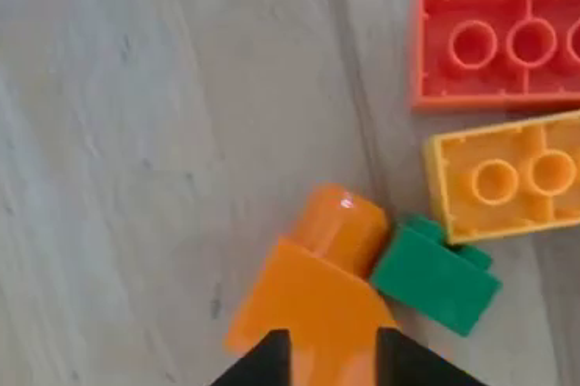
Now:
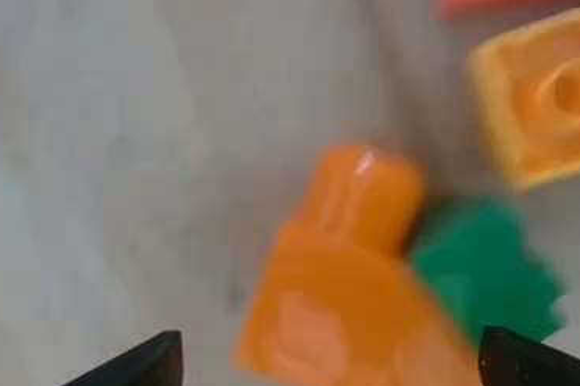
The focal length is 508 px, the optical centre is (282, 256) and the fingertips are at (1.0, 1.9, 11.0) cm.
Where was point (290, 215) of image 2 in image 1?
[279, 241]
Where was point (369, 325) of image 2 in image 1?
[334, 326]
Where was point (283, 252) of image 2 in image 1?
[274, 262]
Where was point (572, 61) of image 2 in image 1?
[492, 159]
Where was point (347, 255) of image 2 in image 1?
[323, 268]
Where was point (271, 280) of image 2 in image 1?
[262, 284]
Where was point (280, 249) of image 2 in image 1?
[272, 260]
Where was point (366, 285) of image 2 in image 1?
[335, 294]
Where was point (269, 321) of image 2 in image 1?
[259, 317]
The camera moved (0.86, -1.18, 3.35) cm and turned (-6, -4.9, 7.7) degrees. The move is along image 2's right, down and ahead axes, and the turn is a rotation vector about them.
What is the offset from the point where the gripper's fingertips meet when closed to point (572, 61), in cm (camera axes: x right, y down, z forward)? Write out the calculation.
Same point in image 1: (492, 159)
Lens distortion: small
Corrected for the turn = (492, 159) rotated by (6, 4.9, -7.7) degrees = (532, 65)
Disparity in x = 532 − 572 = -40 px
Pixels from centre = 532 − 282 = 250 px
Depth = (focal length × move right − pixels from centre × move ahead) ÷ disparity = (508 × 0.86 − 250 × 3.35) ÷ (-40) = (436.88 − 837.5) ÷ (-40) = -400.62 ÷ (-40) = 10.0 cm
Right of the camera = (x − centre x) × depth ÷ focal length = (572 − 282) × 10.0 ÷ 508 = 5.7 cm
Down from the camera = (y − centre y) × depth ÷ focal length = (61 − 256) × 10.0 ÷ 508 = -3.8 cm
Offset = (right, down, depth) − fingertips = (5.7, -3.8, 10.0) − (1.0, 1.9, 11.0) = (4.7, -5.7, -1.0) cm
Between the fingers? no
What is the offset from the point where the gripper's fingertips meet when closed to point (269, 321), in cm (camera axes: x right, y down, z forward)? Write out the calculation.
Same point in image 1: (259, 317)
Lens distortion: small
Corrected for the turn = (259, 317) rotated by (6, 4.9, -7.7) degrees = (307, 263)
Disparity in y = 263 − 321 = -58 px
Pixels from centre = 263 − 256 = 7 px
Depth = (focal length × move down − pixels from centre × move ahead) ÷ disparity = (508 × (-1.18) − 7 × 3.35) ÷ (-58) = (-599.44 − 23.45) ÷ (-58) = -622.89 ÷ (-58) = 10.7 cm
Right of the camera = (x − centre x) × depth ÷ focal length = (269 − 282) × 10.7 ÷ 508 = -0.3 cm
Down from the camera = (y − centre y) × depth ÷ focal length = (321 − 256) × 10.7 ÷ 508 = 1.4 cm
Offset = (right, down, depth) − fingertips = (-0.3, 1.4, 10.7) − (1.0, 1.9, 11.0) = (-1.3, -0.5, -0.3) cm
Between the fingers? yes
